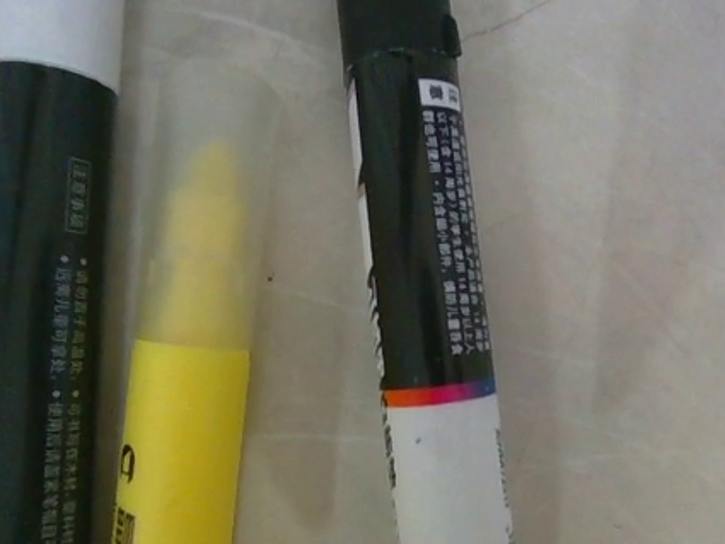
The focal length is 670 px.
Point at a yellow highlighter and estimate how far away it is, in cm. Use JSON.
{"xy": [215, 130], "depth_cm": 9.5}
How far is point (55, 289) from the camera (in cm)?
8.1
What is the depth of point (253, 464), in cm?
9.7
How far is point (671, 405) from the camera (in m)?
0.103
